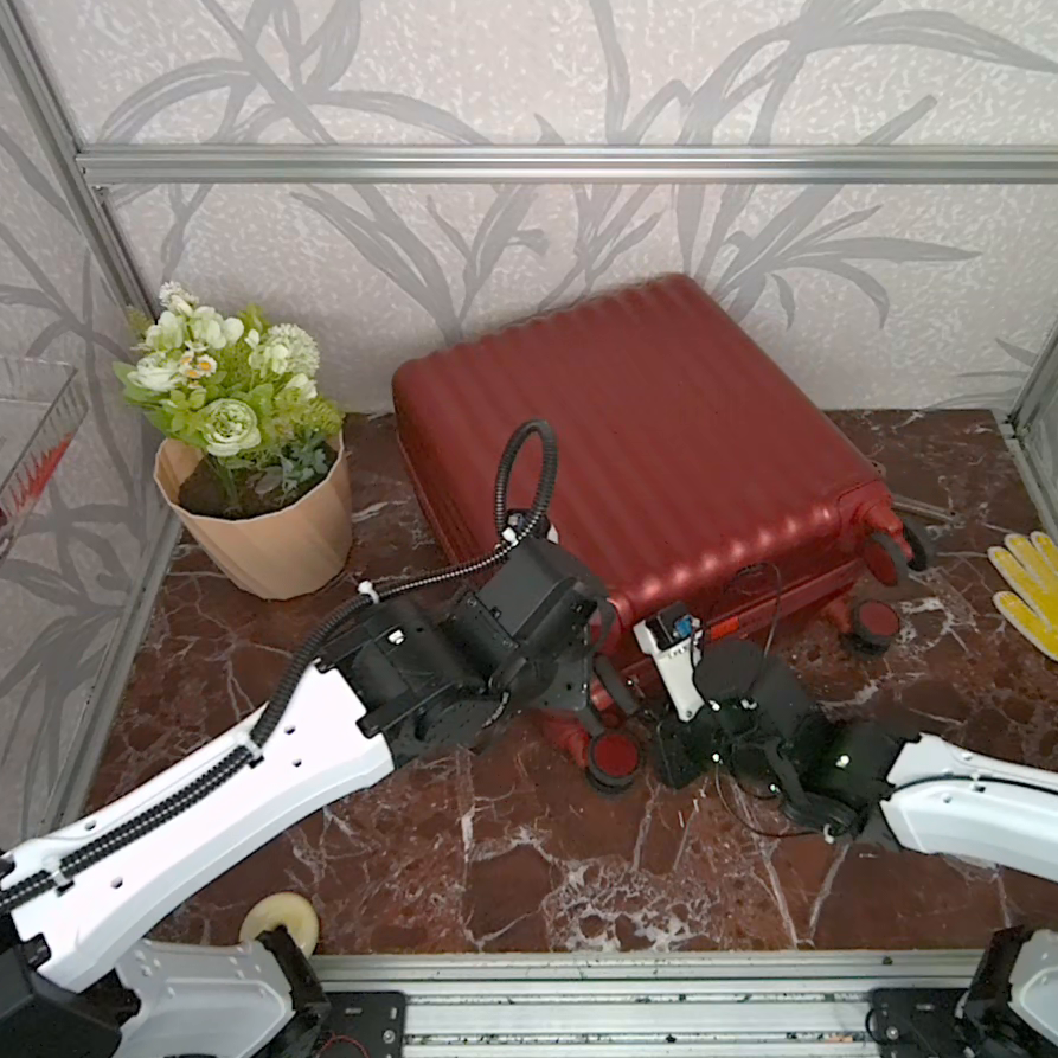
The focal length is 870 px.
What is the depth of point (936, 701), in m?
0.97
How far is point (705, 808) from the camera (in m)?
0.88
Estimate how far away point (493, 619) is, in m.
0.53
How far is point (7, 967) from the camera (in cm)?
38.1
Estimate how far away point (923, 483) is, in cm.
116.3
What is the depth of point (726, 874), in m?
0.84
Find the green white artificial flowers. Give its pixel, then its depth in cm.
(264, 428), 86.2 cm
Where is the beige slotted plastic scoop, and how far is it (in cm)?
(919, 470), 117.8 cm
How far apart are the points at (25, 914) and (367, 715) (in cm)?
17.1
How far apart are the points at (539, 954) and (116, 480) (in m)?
0.76
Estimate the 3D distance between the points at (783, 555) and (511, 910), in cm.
42.1
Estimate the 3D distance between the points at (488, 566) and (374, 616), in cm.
7.8
